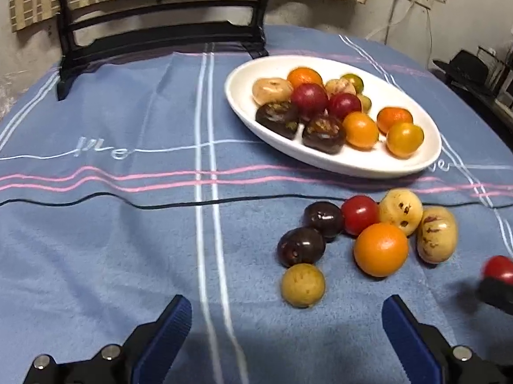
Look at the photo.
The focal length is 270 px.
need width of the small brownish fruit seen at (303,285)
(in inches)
It's about 1.1 in across.
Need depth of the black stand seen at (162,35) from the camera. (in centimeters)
It's roughly 33.9 cm from the lens.
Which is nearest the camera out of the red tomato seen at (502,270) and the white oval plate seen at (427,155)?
the red tomato
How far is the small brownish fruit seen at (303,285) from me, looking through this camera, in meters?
0.151 m, roughly.
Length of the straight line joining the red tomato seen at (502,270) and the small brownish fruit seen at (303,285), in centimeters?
Somewhere around 13.3 cm.
